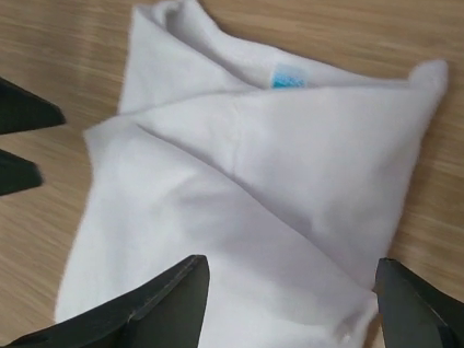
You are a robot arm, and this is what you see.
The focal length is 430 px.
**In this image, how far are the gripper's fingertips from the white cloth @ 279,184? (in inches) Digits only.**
3.5

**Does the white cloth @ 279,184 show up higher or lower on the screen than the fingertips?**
higher

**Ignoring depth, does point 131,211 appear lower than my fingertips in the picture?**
no

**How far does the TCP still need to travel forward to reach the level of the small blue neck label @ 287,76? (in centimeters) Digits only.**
13.0

